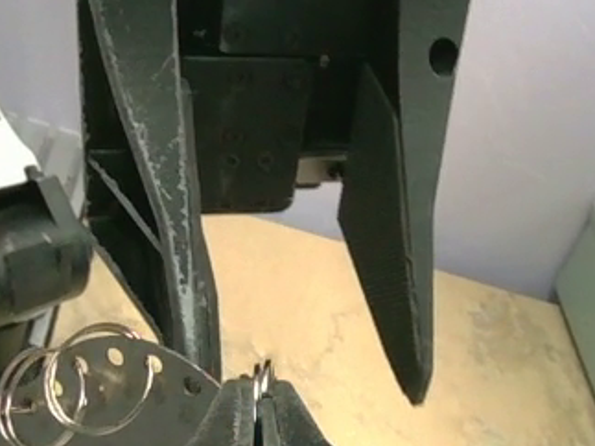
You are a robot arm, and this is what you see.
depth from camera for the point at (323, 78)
21.3 centimetres
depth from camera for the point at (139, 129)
17.2 centimetres
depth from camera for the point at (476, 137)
77.6 centimetres
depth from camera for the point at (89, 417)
16.0 centimetres
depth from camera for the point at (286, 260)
74.0 centimetres
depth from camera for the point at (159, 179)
17.2 centimetres
